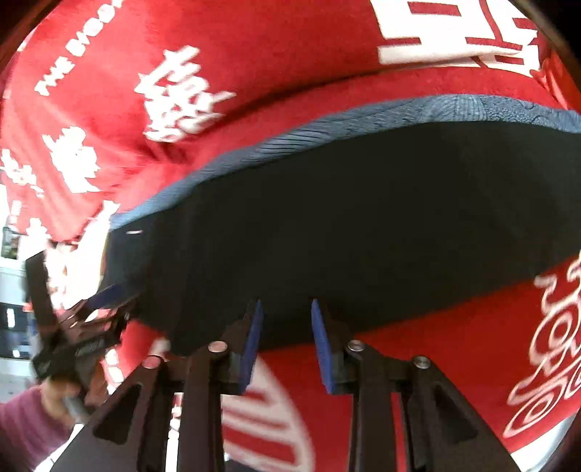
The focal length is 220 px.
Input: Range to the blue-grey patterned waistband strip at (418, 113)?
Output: Roughly 0.144 m
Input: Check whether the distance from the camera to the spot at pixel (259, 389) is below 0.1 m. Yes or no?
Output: No
